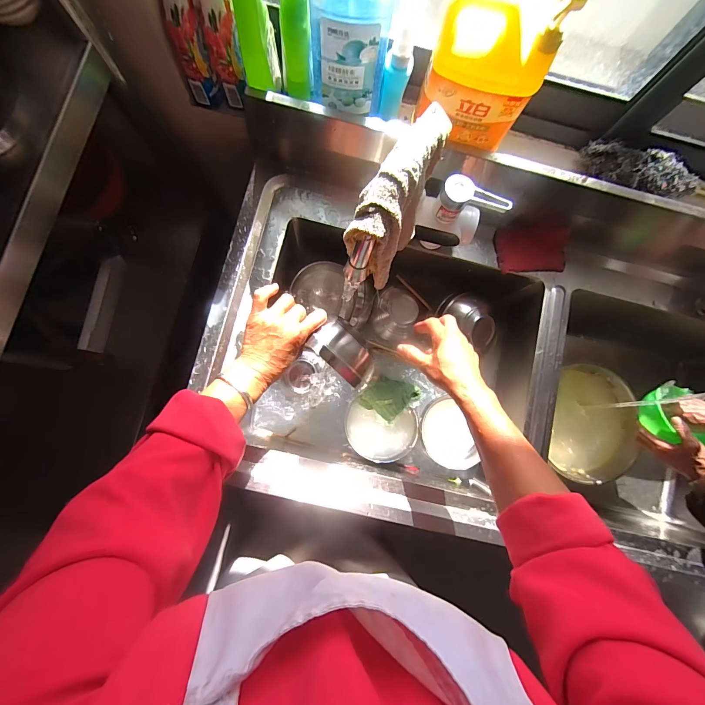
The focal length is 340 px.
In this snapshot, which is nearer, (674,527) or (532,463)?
(532,463)

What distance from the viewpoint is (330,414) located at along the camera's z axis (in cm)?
70.5

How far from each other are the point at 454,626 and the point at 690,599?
1.70 metres

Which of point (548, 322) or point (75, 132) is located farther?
point (548, 322)

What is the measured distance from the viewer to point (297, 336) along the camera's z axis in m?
0.46

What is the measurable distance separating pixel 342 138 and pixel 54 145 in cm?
49.7

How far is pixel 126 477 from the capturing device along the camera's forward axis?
30.4 cm

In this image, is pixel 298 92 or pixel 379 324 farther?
pixel 379 324

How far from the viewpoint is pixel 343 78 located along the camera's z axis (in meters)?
0.48

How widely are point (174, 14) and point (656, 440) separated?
3.427 ft

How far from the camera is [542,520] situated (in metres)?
0.34

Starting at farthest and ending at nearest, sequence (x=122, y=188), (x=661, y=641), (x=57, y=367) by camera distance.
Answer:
(x=122, y=188), (x=57, y=367), (x=661, y=641)

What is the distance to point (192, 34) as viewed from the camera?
0.47 m

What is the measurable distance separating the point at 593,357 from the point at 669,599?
3.749 ft

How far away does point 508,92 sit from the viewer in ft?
1.45

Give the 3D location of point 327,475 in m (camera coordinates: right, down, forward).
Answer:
(-0.042, 0.208, 0.568)

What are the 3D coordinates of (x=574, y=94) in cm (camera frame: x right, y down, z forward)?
(35.7, -41.5, 54.2)

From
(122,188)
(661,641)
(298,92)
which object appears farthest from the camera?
(122,188)

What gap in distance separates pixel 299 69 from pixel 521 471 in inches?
24.76

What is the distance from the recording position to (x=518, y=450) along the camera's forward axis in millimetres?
387

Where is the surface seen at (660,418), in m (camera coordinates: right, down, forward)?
(0.587, 0.125, 0.640)

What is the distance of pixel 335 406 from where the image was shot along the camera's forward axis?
2.318 ft

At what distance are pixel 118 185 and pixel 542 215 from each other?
2.799 ft
